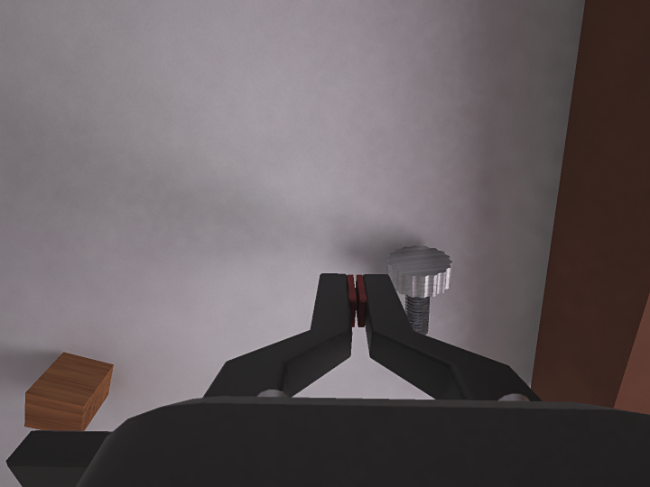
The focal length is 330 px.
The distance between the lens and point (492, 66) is 0.108 metres.
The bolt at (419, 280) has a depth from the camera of 0.117 metres.
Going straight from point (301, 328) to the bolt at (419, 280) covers 0.064 metres.
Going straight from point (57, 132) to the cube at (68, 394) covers 0.109 metres.
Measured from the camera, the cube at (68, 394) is 0.142 metres away.
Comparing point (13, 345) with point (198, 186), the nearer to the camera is point (198, 186).
